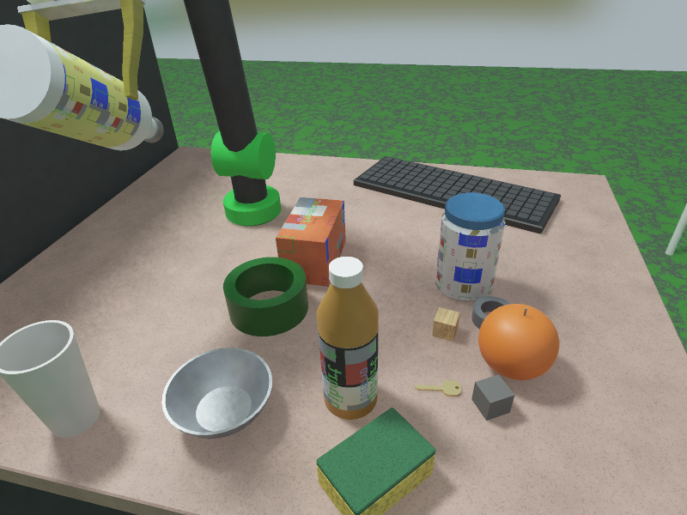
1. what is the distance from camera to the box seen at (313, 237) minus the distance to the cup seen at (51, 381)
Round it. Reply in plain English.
About 21 cm.
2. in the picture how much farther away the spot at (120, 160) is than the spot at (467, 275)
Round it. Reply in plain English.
Depth difference is 34 cm.
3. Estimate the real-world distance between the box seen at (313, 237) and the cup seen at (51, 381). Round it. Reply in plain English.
Around 34 cm.
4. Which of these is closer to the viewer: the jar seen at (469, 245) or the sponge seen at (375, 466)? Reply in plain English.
The closer one is the sponge.
